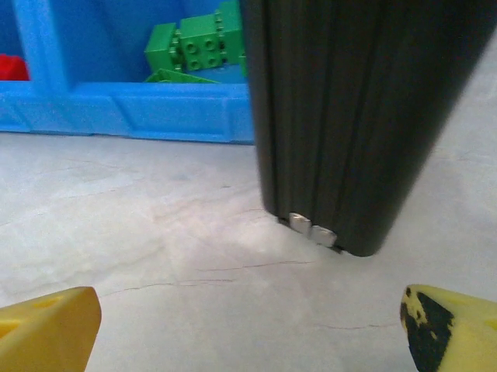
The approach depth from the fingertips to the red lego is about 181 millimetres.
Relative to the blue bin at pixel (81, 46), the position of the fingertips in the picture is lower.
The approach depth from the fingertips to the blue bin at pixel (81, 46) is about 146 millimetres.
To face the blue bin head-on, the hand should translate 107 millimetres to the left and 68 millimetres up.
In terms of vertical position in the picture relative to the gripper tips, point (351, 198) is further up.
